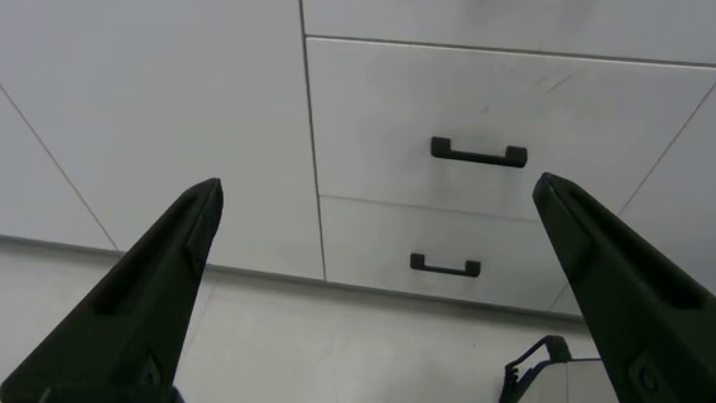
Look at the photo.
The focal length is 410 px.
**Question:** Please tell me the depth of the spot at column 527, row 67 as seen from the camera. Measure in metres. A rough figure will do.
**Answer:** 0.37m

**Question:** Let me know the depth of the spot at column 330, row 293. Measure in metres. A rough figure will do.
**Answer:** 0.78m

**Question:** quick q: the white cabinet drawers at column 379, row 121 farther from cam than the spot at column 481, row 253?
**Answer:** nope

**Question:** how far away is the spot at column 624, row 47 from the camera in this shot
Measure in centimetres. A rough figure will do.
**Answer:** 35cm

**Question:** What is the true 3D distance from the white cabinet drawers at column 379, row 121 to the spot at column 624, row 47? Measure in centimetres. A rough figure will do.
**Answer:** 22cm

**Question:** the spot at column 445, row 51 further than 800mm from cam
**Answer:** nope

